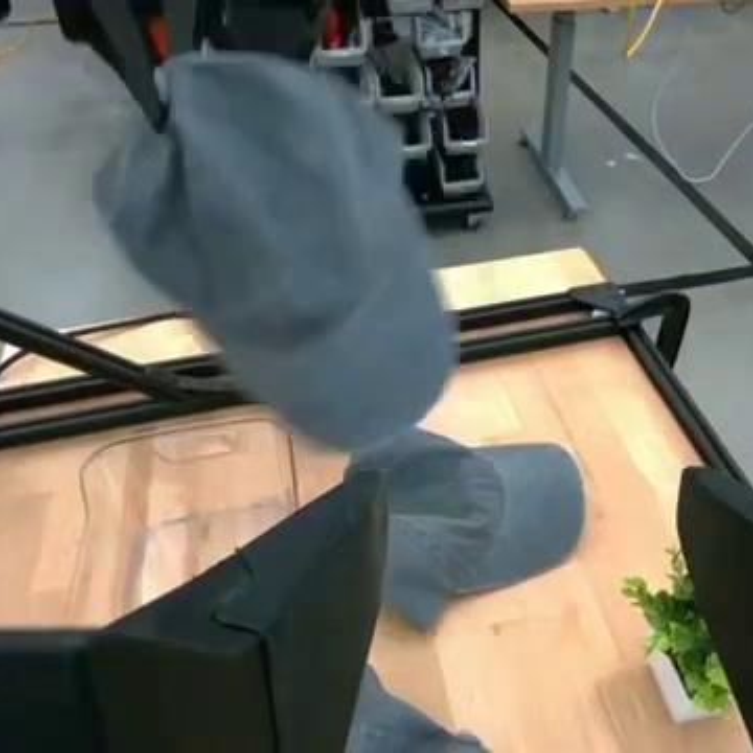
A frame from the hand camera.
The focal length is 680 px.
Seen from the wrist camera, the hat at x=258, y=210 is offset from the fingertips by 0.109 meters left.
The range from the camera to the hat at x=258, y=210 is 0.323 meters.
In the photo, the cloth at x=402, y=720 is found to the left of the gripper.
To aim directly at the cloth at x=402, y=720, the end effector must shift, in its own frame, down.
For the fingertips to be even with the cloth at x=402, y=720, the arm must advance 0.260 meters.
